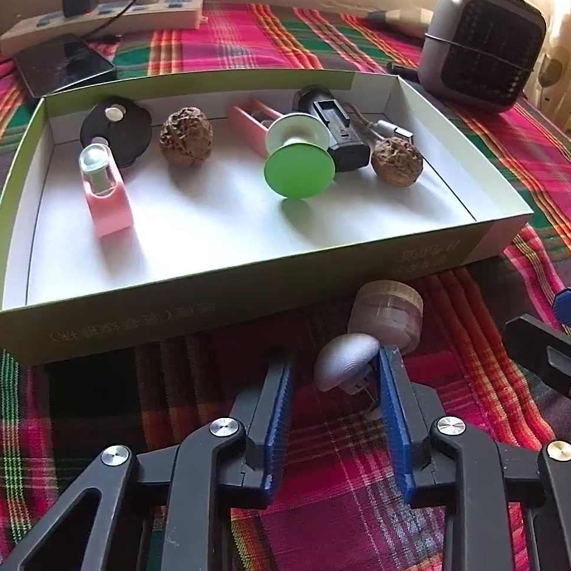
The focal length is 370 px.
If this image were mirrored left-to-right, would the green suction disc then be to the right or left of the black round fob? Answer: left
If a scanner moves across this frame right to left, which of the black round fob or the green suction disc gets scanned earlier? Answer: the green suction disc
